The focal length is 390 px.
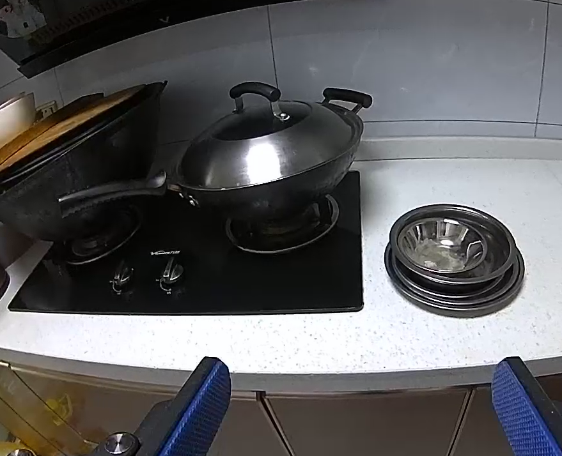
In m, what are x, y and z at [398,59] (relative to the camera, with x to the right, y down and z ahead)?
(0.224, -0.347, 0.720)

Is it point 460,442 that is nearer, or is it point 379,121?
point 460,442

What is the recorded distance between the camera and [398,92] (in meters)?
0.760

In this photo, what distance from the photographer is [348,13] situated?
2.250 feet

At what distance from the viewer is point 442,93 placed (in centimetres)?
73.7

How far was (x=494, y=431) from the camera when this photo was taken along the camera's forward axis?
407 mm

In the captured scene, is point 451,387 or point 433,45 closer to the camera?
point 451,387

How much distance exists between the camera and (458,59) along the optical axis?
2.256 feet

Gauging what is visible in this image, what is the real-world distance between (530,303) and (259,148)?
35.6cm

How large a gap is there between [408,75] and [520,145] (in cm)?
26.9

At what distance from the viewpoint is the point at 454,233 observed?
430 millimetres

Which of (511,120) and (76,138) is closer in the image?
(76,138)

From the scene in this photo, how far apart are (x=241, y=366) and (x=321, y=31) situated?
0.646 m

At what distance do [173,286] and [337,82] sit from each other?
21.22 inches

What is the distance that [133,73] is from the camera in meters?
0.834

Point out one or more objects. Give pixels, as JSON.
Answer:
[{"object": "black hob", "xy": [252, 275]}]

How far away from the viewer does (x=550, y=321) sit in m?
0.304

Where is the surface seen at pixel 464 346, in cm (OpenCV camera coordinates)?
(16.6, 10.9, 32.0)
